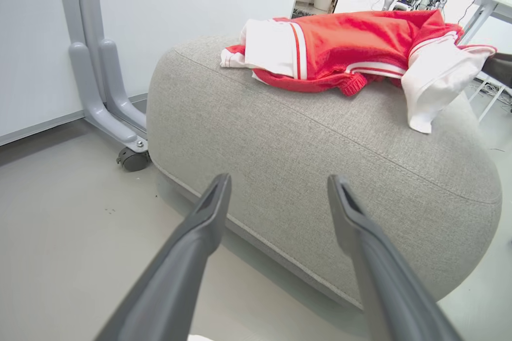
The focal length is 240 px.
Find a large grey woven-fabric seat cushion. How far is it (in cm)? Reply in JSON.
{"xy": [301, 147], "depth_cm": 29.3}
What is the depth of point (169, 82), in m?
0.359
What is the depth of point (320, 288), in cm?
39.4
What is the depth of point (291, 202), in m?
0.320
